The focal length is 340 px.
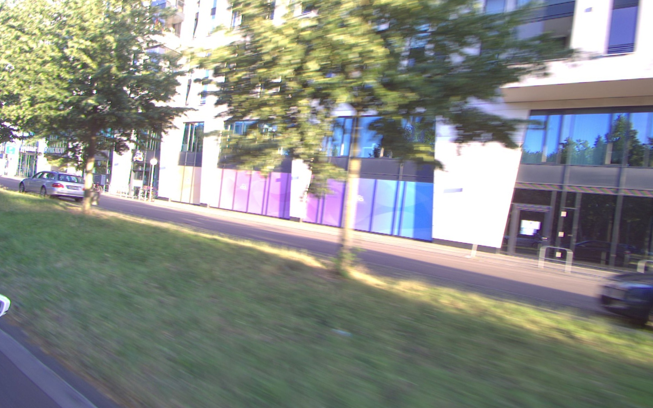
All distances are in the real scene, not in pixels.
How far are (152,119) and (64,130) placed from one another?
276 centimetres

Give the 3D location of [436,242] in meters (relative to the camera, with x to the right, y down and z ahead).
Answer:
(5.93, 2.02, 18.24)

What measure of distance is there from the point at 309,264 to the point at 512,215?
13207 millimetres

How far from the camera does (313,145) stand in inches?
249

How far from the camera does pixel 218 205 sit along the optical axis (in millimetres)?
27592

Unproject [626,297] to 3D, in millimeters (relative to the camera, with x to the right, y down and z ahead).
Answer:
(5160, 1548, 5769)

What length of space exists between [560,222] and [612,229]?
1.88m

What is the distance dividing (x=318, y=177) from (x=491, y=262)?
10.5 metres

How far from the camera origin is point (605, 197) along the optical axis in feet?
48.3

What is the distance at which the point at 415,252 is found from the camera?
558 inches

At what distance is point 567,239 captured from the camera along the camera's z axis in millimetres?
15335

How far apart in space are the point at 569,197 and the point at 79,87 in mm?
20089

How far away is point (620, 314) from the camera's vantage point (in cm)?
582

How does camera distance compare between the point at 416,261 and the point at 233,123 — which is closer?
the point at 233,123

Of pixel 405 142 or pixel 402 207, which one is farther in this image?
pixel 402 207

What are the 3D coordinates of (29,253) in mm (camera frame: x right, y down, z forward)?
(-4836, 771, 5566)

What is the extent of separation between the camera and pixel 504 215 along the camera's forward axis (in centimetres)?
1662

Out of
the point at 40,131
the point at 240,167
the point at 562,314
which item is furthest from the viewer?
the point at 40,131

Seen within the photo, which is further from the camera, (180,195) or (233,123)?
(180,195)

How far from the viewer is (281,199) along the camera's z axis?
24169mm

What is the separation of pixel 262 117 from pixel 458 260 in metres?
10.2

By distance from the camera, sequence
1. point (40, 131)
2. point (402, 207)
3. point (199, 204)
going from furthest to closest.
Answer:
point (199, 204) > point (402, 207) > point (40, 131)

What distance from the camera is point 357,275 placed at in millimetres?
6319
